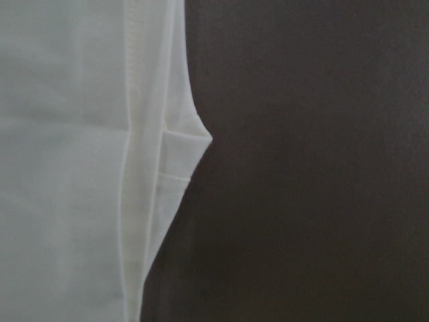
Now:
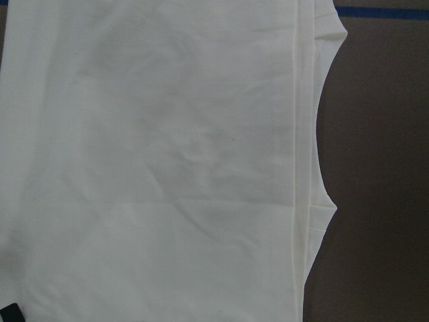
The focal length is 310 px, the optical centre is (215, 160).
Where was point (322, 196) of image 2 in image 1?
[187, 117]
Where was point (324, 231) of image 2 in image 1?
[187, 180]
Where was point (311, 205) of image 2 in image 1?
[165, 131]
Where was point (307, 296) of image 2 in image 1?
[148, 300]
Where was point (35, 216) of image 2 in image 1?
out of view
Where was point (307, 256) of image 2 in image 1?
[152, 227]
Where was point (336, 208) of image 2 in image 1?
[211, 138]
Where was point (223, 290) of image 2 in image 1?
out of view
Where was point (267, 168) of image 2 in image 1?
[76, 45]
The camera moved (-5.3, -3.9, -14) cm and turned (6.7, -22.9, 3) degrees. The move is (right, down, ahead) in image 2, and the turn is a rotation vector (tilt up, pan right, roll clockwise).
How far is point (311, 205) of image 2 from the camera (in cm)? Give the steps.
In image 1: (165, 131)
Lens distortion: small
Corrected for the turn = (165, 131) rotated by (-6.7, 22.9, -3) degrees = (290, 167)
Shift in y = 167 - 205 = -38 px
Pixels from centre = 167 - 160 = 7 px
Depth = (focal length * move down - pixels from centre * move ahead) / shift = (310 * (-3.9) - 7 * (-14)) / (-38) = (-1209 - (-98)) / (-38) = -1111 / (-38) = 29.2 cm
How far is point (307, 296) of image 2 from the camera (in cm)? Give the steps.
In image 1: (148, 300)
Lens distortion: small
Corrected for the turn = (148, 300) rotated by (-6.7, 22.9, -3) degrees = (282, 347)
Shift in y = 347 - 296 = 51 px
Pixels from centre = 347 - 160 = 187 px
Depth = (focal length * move down - pixels from centre * move ahead) / shift = (310 * (-3.9) - 187 * (-14)) / 51 = (-1209 - (-2618)) / 51 = 1409 / 51 = 27.6 cm
